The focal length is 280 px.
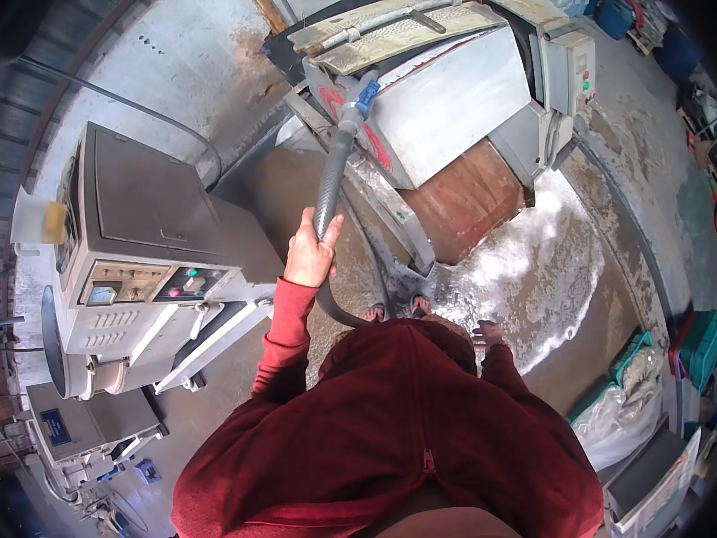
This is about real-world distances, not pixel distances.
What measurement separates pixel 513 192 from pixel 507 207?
8.6 cm

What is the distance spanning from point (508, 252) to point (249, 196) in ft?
4.939

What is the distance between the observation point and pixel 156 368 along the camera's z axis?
98.9cm

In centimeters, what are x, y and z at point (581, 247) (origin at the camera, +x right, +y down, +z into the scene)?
(123.1, -12.4, 114.5)

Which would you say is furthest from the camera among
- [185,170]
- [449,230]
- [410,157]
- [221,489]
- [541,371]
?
[541,371]

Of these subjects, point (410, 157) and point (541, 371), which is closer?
point (410, 157)

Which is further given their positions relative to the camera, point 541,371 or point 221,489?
point 541,371

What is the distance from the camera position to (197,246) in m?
0.653

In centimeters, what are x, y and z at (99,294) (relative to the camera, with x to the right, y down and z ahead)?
(-55.4, 5.1, 39.1)

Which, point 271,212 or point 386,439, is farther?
point 271,212

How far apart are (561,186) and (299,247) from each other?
60.98 inches

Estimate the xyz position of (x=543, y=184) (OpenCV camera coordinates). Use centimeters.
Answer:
(103.2, -47.2, 122.4)

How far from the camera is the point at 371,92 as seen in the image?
36.7 cm

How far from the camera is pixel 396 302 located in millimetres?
1354

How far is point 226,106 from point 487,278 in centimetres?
179.1

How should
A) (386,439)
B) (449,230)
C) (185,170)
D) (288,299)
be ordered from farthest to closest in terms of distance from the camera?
(449,230) > (185,170) > (288,299) > (386,439)

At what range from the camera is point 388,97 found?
46.9 cm

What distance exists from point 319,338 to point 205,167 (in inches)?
53.75

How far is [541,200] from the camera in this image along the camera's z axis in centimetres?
124.9

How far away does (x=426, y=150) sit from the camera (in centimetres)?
58.4

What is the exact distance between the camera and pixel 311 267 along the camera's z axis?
1.097 ft

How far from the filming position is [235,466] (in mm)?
139

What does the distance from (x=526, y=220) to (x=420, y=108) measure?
1.028 m
